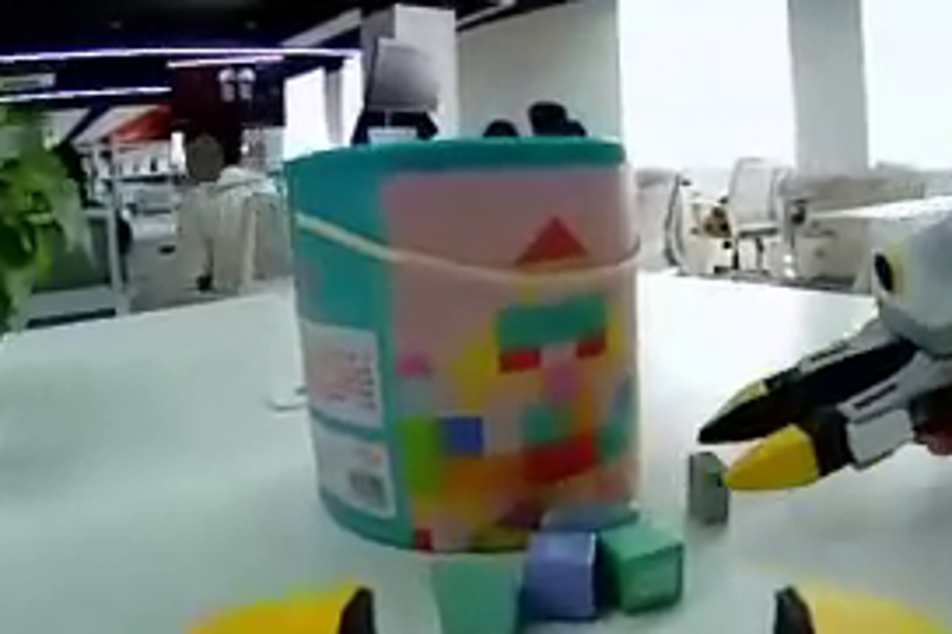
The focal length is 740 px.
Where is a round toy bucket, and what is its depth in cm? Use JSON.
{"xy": [463, 264], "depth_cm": 33.0}
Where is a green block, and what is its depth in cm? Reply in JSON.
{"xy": [481, 586], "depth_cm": 27.4}
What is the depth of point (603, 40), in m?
5.85
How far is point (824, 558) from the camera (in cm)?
32.5
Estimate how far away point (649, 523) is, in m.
0.32
